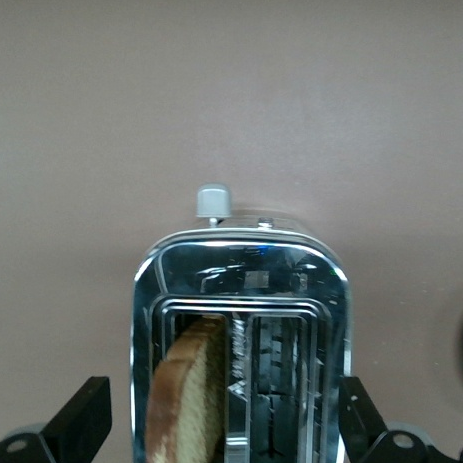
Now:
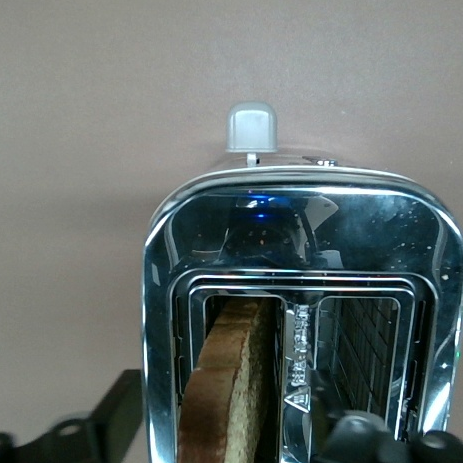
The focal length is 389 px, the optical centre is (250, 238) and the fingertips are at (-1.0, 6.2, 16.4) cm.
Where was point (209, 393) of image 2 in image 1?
[170, 375]
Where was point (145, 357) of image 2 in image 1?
[131, 357]
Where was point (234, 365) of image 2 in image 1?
[189, 359]
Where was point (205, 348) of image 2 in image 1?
[171, 349]
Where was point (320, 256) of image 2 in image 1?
[250, 287]
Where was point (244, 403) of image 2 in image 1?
[200, 393]
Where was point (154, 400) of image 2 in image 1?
[135, 388]
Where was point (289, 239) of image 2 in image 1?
[229, 276]
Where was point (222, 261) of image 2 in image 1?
[185, 290]
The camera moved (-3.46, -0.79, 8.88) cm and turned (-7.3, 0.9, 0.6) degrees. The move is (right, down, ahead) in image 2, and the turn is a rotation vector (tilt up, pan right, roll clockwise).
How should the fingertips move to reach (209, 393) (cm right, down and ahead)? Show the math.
In image 1: (170, 375)
Lens distortion: small
With the camera's turn undone = (170, 375) rotated by (7.3, -0.9, -0.6) degrees = (168, 323)
Parallax in y = 323 - 393 = -70 px
Pixels from centre = 323 - 238 = 85 px
Depth = (focal length * move down - pixels from centre * move ahead) / parallax = (389 * (-0.79) - 85 * 8.88) / (-70) = (-307.31 - 754.8) / (-70) = -1062.11 / (-70) = 15.2 cm
Right of the camera = (x - centre x) * depth / focal length = (209 - 250) * 15.2 / 389 = -1.6 cm
Down from the camera = (y - centre y) * depth / focal length = (393 - 238) * 15.2 / 389 = 6.1 cm
From the fingertips = (right, down, depth) - fingertips = (-1.6, 6.1, 15.2) - (-1.0, 6.2, 16.4) = (-0.6, -0.1, -1.2) cm
Between the fingers? yes
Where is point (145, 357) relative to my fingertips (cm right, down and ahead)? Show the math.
In image 1: (131, 357)
Lens distortion: small
With the camera's turn undone = (131, 357) rotated by (7.3, -0.9, -0.6) degrees = (129, 306)
Parallax in y = 306 - 357 = -51 px
Pixels from centre = 306 - 238 = 68 px
Depth = (focal length * move down - pixels from centre * move ahead) / parallax = (389 * (-0.79) - 68 * 8.88) / (-51) = (-307.31 - 603.84) / (-51) = -911.15 / (-51) = 17.9 cm
Right of the camera = (x - centre x) * depth / focal length = (145 - 250) * 17.9 / 389 = -4.8 cm
Down from the camera = (y - centre y) * depth / focal length = (357 - 238) * 17.9 / 389 = 5.5 cm
From the fingertips = (right, down, depth) - fingertips = (-4.8, 5.5, 17.9) - (-1.0, 6.2, 16.4) = (-3.8, -0.7, 1.5) cm
Between the fingers? no
